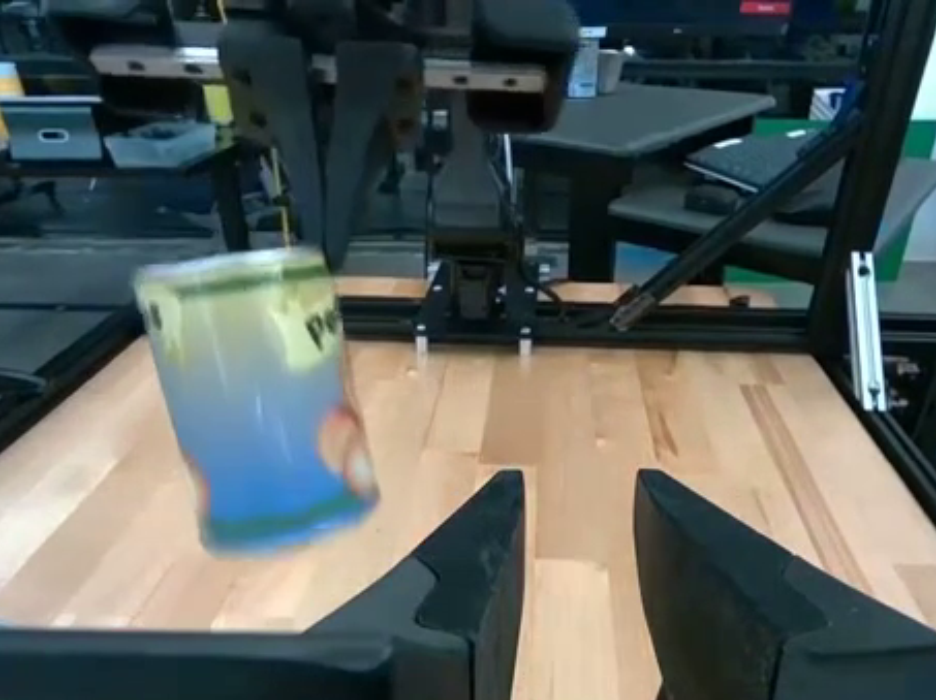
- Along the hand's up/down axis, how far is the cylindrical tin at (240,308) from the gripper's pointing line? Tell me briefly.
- Approximately 0.004 m up.
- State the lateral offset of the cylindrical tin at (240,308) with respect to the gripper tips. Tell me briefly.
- About 0.097 m left.
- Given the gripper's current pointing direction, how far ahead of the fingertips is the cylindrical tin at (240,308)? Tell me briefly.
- About 0.109 m.
